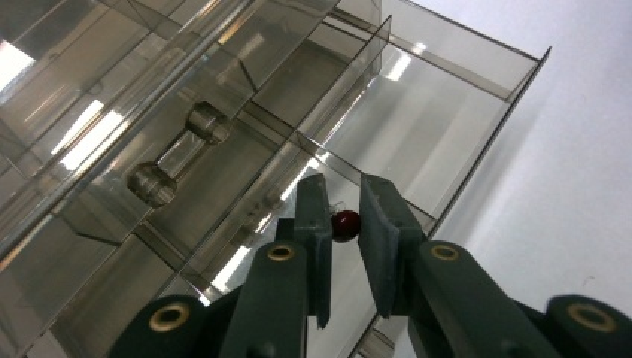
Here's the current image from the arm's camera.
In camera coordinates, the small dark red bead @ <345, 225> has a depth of 9.6cm.
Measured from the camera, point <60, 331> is 17.1cm away.
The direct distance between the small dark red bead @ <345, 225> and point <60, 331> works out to 17.7cm.
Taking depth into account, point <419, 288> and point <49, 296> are 10.5cm apart.
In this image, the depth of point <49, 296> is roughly 9.5cm.
